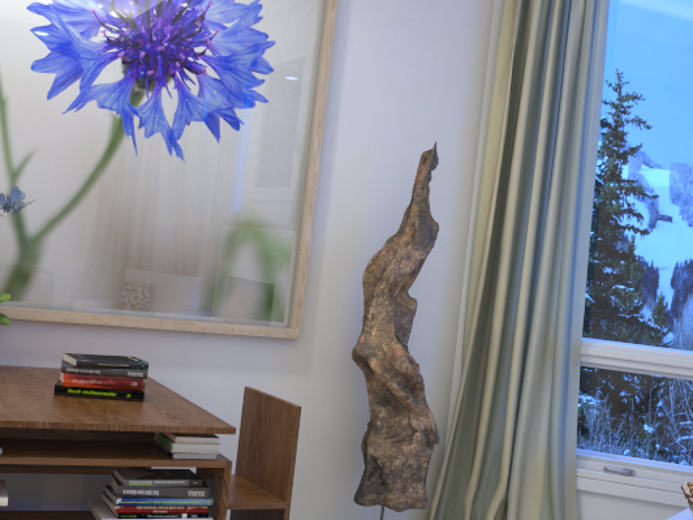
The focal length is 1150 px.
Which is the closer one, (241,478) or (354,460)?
(241,478)

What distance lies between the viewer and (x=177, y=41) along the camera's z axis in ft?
11.3

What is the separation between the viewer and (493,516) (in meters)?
3.68

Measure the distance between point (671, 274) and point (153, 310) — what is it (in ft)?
5.43

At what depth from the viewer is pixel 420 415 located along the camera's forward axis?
352cm

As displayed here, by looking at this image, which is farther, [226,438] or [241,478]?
[226,438]

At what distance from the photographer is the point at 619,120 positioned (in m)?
3.79

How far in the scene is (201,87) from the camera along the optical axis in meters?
3.48

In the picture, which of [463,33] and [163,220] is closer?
[163,220]

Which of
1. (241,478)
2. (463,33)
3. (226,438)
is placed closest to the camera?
(241,478)

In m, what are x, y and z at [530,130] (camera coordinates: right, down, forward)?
(0.61, -0.42, 3.76)

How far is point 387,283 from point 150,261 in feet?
2.32

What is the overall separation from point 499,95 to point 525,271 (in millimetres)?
597

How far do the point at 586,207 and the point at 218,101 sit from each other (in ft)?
4.04

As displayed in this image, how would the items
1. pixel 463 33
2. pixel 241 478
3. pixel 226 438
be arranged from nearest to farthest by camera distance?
pixel 241 478
pixel 226 438
pixel 463 33

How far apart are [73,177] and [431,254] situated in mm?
1184

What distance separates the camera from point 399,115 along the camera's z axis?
375 centimetres

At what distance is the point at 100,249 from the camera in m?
3.39

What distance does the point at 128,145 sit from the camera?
3.40 metres

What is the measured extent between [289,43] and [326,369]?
1031 mm

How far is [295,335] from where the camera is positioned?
11.9 feet

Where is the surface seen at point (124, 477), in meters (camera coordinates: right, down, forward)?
(-0.49, 0.48, 2.60)

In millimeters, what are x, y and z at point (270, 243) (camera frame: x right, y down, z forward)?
(-234, -53, 3588)
